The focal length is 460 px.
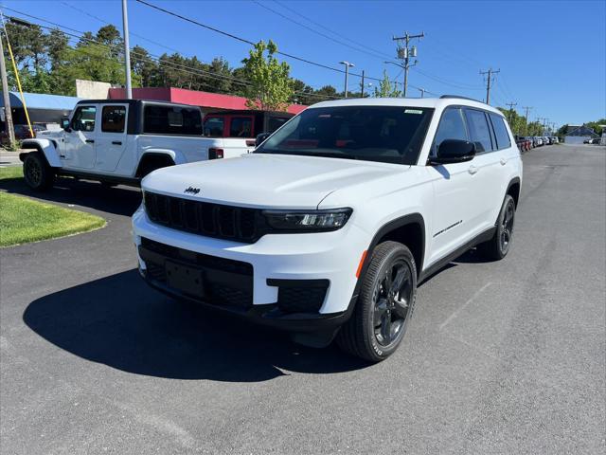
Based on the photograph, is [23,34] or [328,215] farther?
[23,34]

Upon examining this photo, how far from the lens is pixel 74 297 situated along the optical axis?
441 centimetres

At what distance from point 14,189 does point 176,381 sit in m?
9.94

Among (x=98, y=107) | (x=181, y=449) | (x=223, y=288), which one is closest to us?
(x=181, y=449)

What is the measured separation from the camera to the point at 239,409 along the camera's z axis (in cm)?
274

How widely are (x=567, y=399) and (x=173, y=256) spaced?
272 centimetres

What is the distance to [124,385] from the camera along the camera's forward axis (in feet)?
9.76

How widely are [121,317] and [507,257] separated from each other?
4977 millimetres

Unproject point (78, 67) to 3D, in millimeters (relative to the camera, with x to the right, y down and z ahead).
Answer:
(-36158, -25653, 74000)

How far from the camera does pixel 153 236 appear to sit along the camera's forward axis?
3.22 meters

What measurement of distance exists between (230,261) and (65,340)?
171cm

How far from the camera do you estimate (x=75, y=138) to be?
31.2 ft

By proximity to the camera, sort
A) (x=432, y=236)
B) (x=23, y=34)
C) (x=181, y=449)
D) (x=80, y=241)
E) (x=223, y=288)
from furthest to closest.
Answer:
(x=23, y=34) → (x=80, y=241) → (x=432, y=236) → (x=223, y=288) → (x=181, y=449)

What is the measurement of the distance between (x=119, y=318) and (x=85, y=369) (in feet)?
2.72

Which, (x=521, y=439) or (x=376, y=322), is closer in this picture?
(x=521, y=439)

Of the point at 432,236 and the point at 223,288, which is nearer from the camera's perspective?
the point at 223,288

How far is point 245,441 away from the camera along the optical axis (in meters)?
2.47

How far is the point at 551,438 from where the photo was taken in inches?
100

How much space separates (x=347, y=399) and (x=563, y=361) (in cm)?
174

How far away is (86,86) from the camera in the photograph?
47.1m

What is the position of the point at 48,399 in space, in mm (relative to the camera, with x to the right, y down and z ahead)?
(-1549, 1047, 2805)

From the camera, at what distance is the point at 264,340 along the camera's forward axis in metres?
3.62

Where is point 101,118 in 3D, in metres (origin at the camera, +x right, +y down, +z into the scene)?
(-3.99, -2.15, 9.12)
